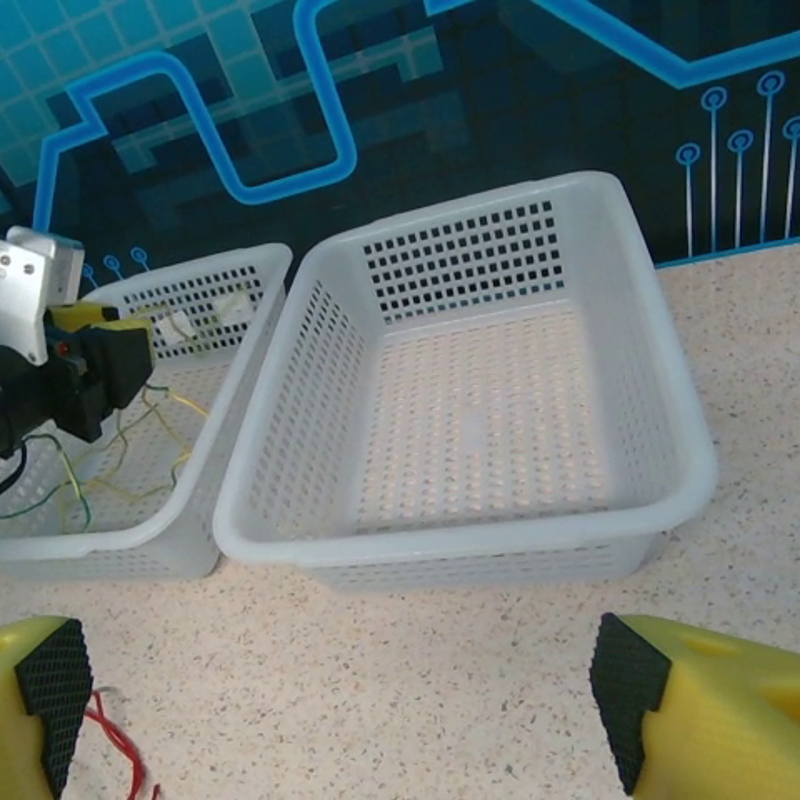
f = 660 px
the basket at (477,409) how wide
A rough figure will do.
Approx. 26 cm
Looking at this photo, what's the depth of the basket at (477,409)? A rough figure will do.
Approx. 51 cm
